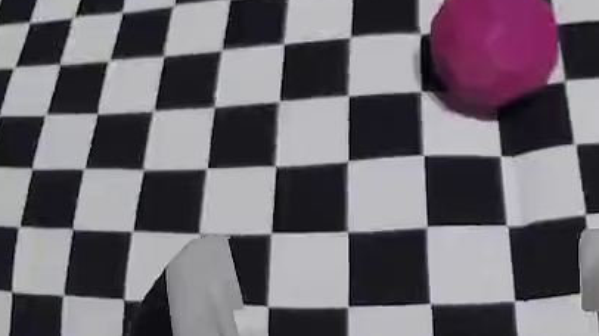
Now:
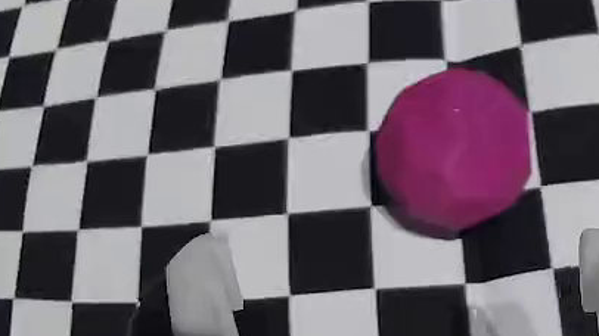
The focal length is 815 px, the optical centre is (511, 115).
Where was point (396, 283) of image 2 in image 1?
[442, 151]
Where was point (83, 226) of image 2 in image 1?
[158, 107]
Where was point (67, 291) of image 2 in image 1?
[136, 164]
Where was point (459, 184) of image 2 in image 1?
[503, 58]
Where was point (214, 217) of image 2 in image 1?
[283, 98]
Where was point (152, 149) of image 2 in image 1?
[226, 46]
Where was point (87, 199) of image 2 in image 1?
[161, 88]
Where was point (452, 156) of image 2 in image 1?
[498, 35]
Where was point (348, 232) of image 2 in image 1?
[401, 111]
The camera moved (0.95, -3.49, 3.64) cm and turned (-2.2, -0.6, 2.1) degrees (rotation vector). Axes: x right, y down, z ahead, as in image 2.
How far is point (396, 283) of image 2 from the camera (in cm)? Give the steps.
Match in image 1: (442, 151)
Lens distortion: small
With the camera's turn undone = (442, 151) rotated by (2.2, 0.6, -2.1) degrees = (451, 122)
Parallax in y = 122 - 283 = -161 px
Pixels from centre = 122 - 115 = 7 px
Depth = (focal length × move down - pixels from centre × move ahead) / parallax = (815 × (-3.49) - 7 × 3.64) / (-161) = (-2844.35 - 25.48) / (-161) = -2869.83 / (-161) = 17.8 cm
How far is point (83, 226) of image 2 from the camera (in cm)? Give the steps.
Match in image 1: (158, 107)
Lens distortion: too large to triangulate
Depth by eye ≈ 18.2 cm
